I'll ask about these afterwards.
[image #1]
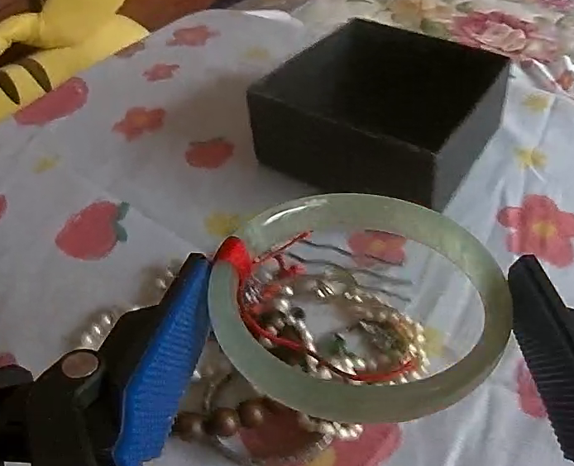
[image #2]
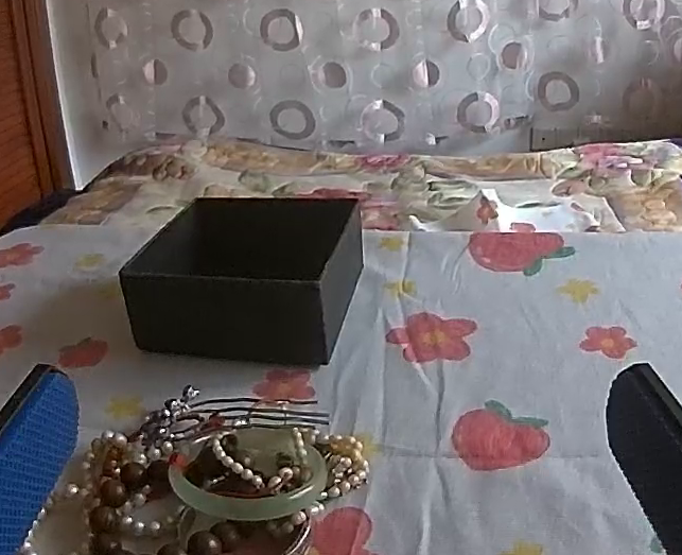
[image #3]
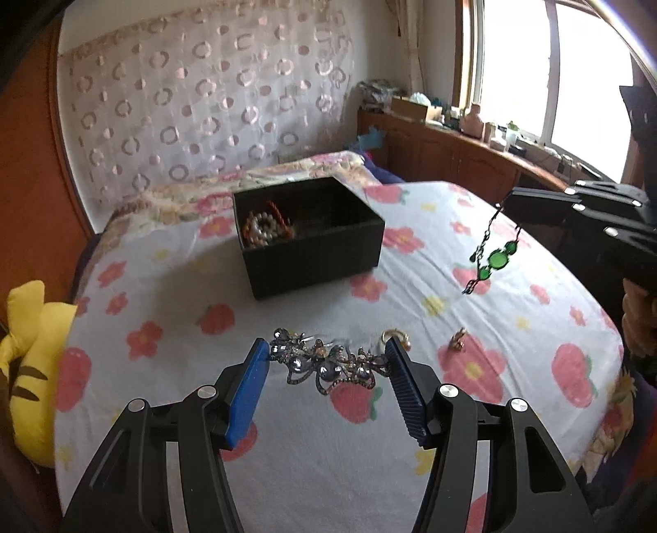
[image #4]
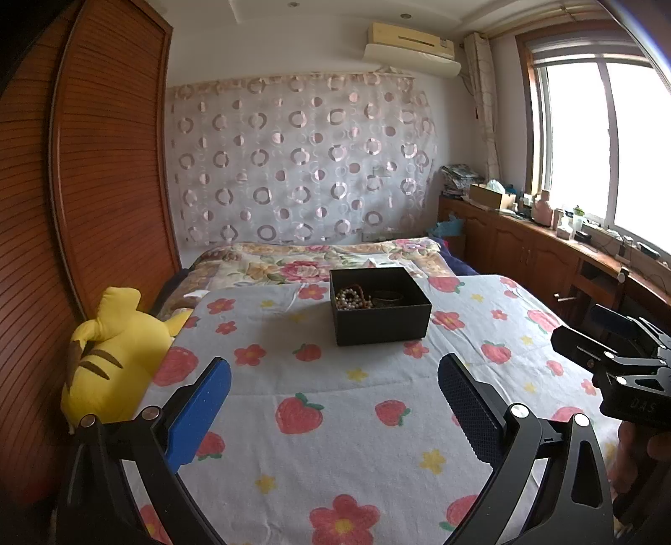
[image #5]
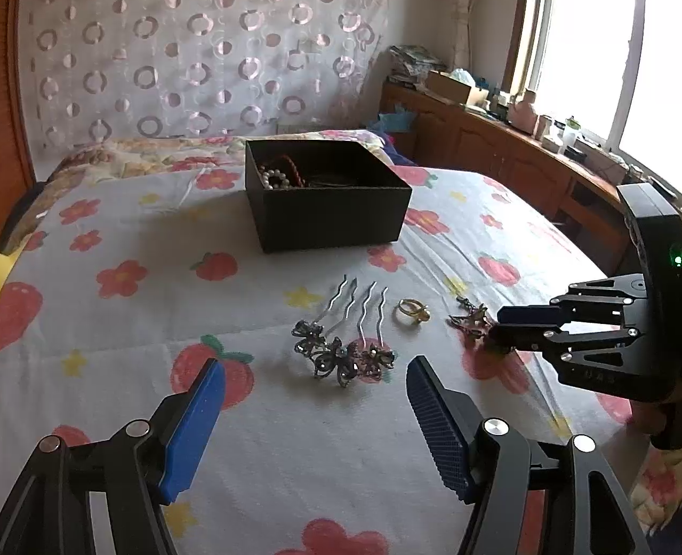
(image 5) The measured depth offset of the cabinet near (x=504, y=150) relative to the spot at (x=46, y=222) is 111.6 cm.
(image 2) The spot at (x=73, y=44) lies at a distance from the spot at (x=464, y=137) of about 148.7 cm.
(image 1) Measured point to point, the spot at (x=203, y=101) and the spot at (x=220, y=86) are 2.5 cm apart.
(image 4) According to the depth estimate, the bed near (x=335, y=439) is 21.3 cm from the camera.
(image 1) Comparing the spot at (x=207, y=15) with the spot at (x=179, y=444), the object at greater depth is the spot at (x=207, y=15).
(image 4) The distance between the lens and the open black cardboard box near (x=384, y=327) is 32.8 cm.
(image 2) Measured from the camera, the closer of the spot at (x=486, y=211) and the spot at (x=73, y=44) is the spot at (x=486, y=211).
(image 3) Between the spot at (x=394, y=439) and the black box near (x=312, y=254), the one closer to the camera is the spot at (x=394, y=439).
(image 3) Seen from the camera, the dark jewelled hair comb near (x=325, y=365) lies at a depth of 11.3 cm.
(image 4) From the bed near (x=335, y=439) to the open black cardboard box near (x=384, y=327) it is 16.0 cm.
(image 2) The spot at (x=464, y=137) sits 220.3 cm from the camera.
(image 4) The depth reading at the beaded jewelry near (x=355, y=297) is 42.8 cm.
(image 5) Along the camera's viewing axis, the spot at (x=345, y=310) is 22.6 cm out.
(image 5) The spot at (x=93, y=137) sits 143.7 cm from the camera.
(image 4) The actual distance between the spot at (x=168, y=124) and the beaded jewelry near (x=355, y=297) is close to 226.0 cm.
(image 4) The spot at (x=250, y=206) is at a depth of 198.7 cm.
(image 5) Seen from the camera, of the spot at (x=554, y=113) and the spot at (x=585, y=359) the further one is the spot at (x=554, y=113).
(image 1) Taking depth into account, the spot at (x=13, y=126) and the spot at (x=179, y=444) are 33.0 cm apart.
